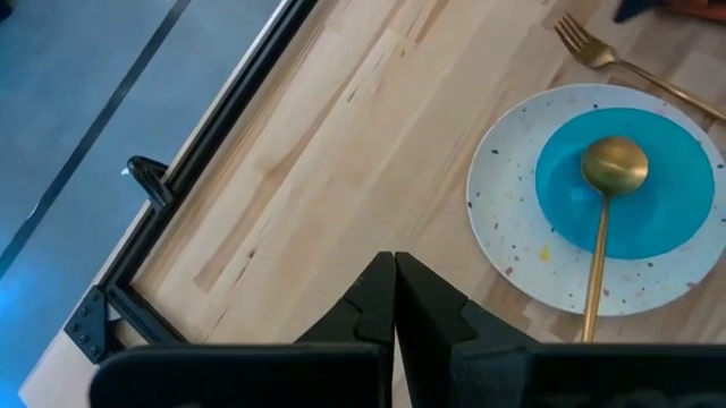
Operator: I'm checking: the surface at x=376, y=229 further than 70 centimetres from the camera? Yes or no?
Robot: no
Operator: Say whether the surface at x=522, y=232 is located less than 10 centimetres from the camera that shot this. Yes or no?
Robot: no
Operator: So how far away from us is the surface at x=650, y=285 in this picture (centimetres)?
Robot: 28.1
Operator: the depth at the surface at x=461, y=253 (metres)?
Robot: 0.327
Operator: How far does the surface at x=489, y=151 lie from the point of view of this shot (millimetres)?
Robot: 333
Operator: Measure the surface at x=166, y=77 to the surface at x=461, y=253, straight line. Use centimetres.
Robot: 187.7
